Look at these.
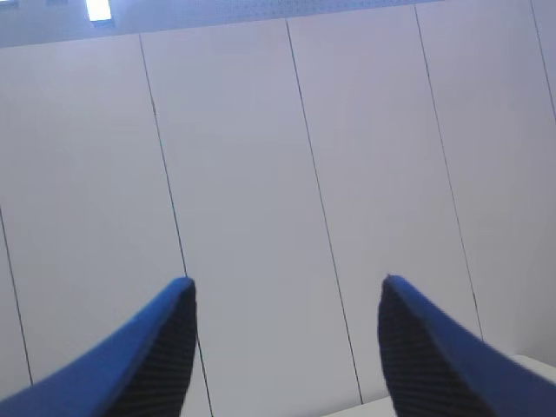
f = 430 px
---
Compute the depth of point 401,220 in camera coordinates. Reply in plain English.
From where the picture was taken, point 401,220 is about 1182 mm away.
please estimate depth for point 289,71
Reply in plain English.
The distance from the camera to point 289,71 is 1139 mm.
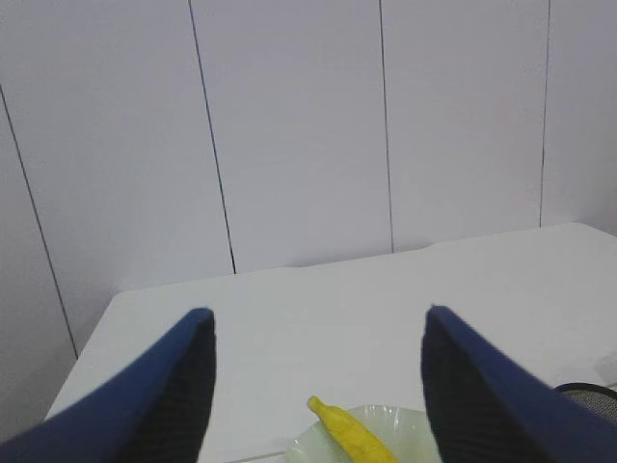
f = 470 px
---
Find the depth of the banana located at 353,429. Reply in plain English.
The range from the camera to the banana located at 353,429 is 538 mm.
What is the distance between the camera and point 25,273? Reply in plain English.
Looking through the camera, point 25,273 is about 1070 mm away.
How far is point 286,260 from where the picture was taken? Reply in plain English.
From the viewpoint of this photo, point 286,260 is 1148 mm away.
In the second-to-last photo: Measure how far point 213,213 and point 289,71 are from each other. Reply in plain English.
The segment joining point 213,213 and point 289,71 has a length of 426 mm.
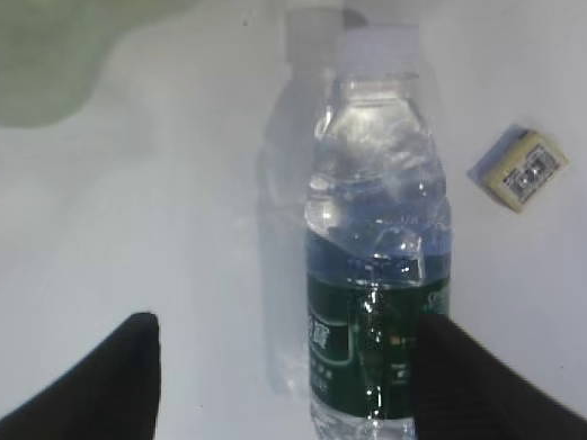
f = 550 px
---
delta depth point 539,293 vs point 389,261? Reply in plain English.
The offset in depth of point 539,293 relative to point 389,261 is 70 mm.
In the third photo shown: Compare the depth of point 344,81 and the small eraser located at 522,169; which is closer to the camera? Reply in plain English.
Of point 344,81 and the small eraser located at 522,169, the one in front from the camera's view is point 344,81.
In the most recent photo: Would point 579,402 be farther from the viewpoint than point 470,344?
Yes
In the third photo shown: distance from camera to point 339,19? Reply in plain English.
The z-distance from the camera to point 339,19 is 238 mm.
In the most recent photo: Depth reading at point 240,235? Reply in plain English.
The distance from the camera to point 240,235 comes out to 259 mm.
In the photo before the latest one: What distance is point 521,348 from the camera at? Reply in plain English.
Looking through the camera, point 521,348 is about 748 mm away.
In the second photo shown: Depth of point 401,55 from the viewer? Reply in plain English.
From the lens, point 401,55 is about 1036 mm away.
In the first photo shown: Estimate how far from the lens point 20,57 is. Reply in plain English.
As far as I can tell, point 20,57 is 1019 mm from the camera.
